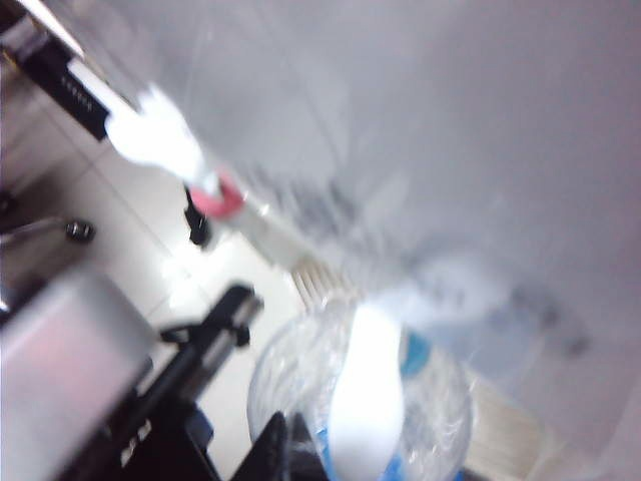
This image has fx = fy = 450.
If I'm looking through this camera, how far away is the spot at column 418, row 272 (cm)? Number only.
7.2

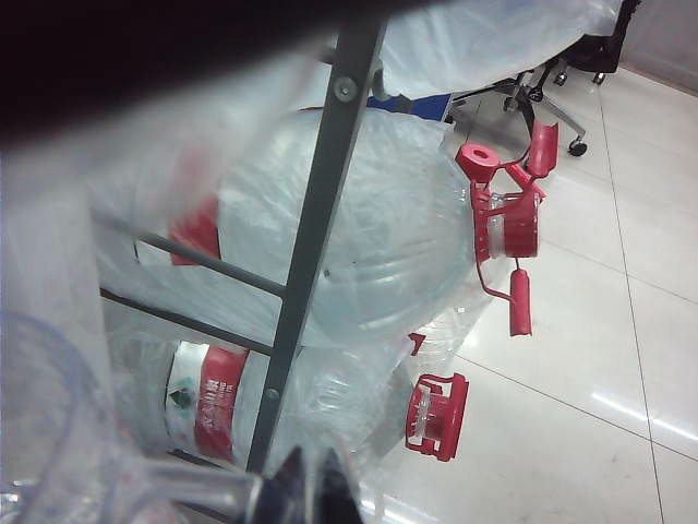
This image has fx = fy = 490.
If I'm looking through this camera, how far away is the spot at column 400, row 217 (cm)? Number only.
39.0

